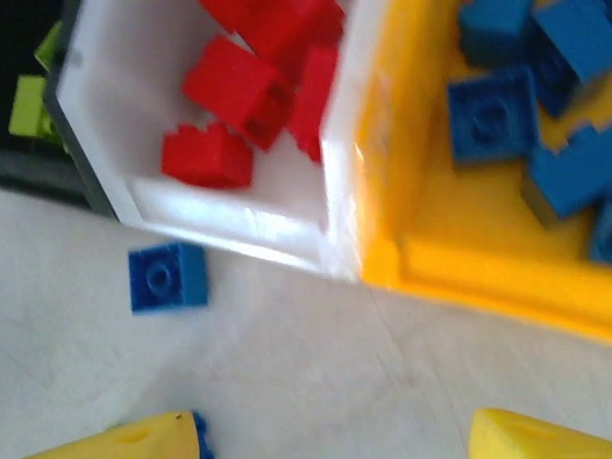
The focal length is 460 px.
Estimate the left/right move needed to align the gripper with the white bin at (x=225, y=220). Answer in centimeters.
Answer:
left 4.3
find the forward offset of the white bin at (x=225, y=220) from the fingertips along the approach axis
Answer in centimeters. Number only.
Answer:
11.1
